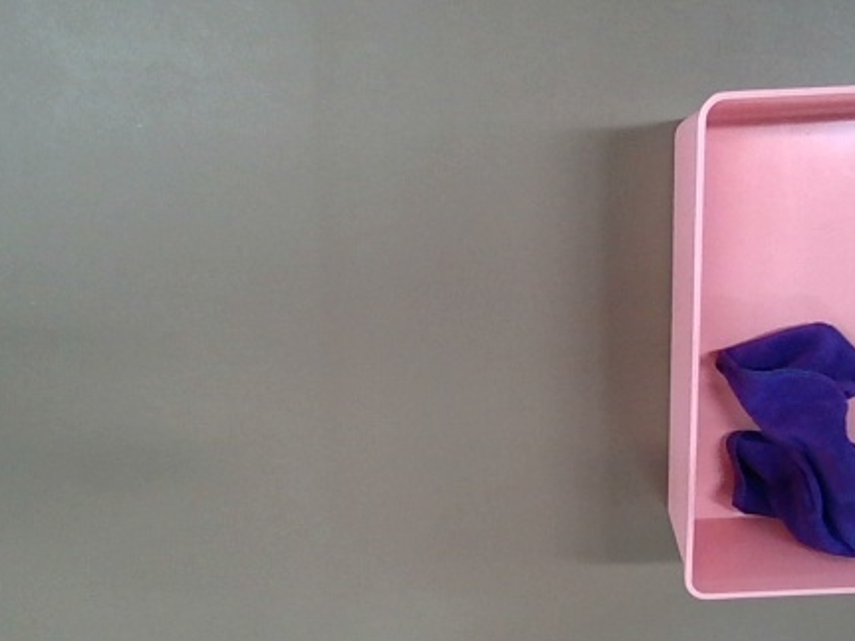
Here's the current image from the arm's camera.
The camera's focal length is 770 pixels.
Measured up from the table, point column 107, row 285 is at 0.0 centimeters.
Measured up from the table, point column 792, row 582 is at 9.6 centimeters.
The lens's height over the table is 55.8 centimeters.
